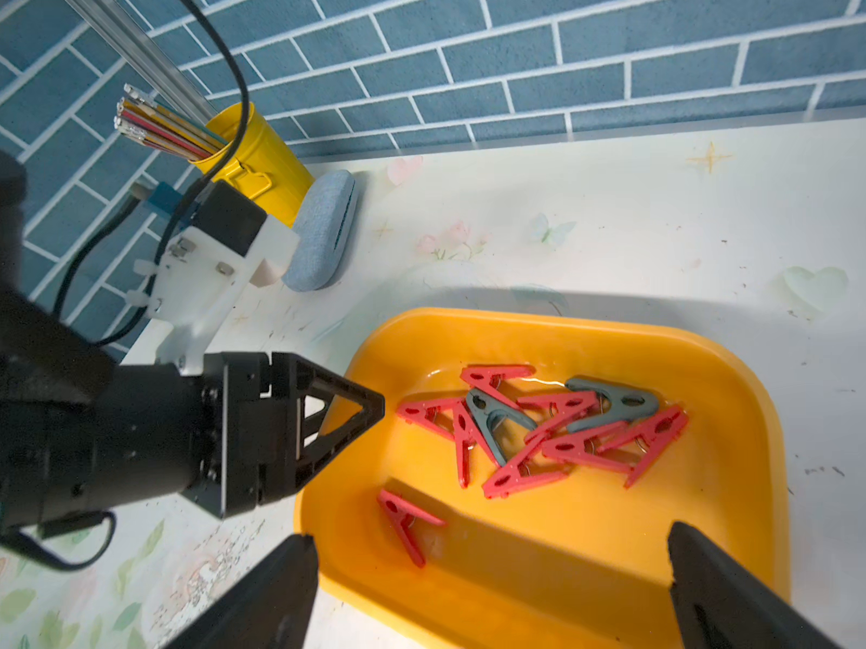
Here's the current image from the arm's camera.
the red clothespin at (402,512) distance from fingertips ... 18.0 cm
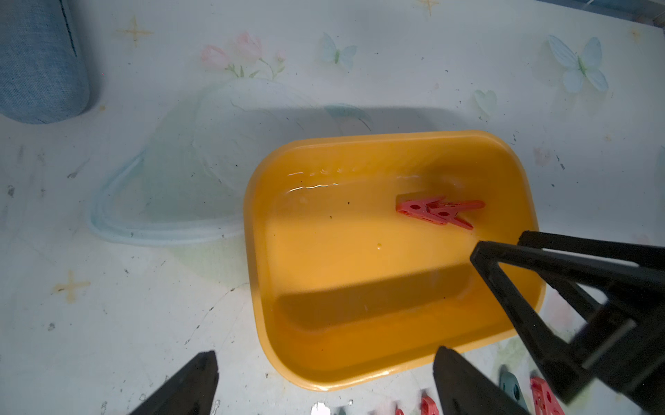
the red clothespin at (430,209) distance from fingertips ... 18.9 cm
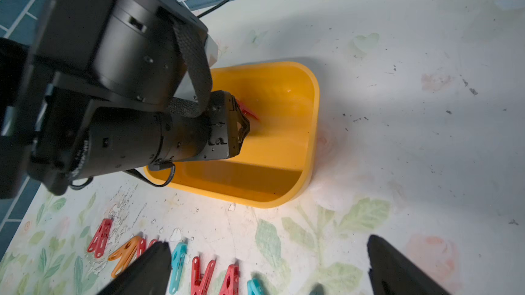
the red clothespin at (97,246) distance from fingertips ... 40.4 cm
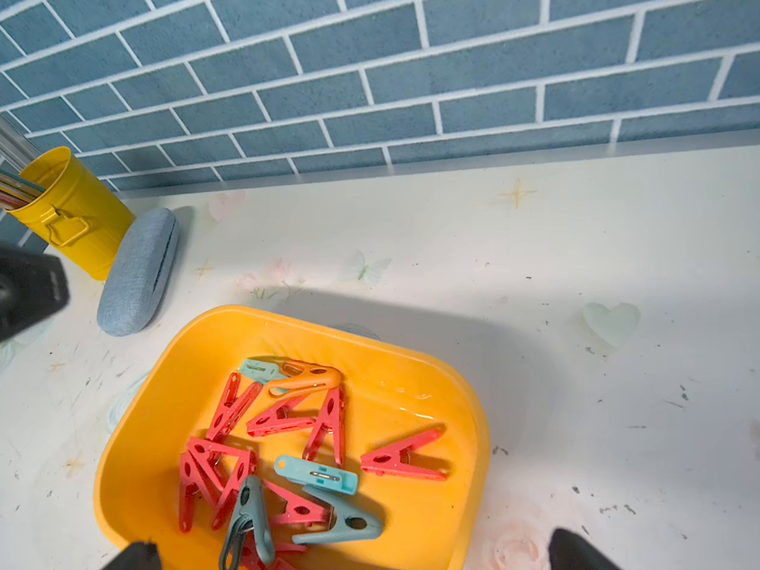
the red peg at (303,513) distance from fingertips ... 20.2 cm
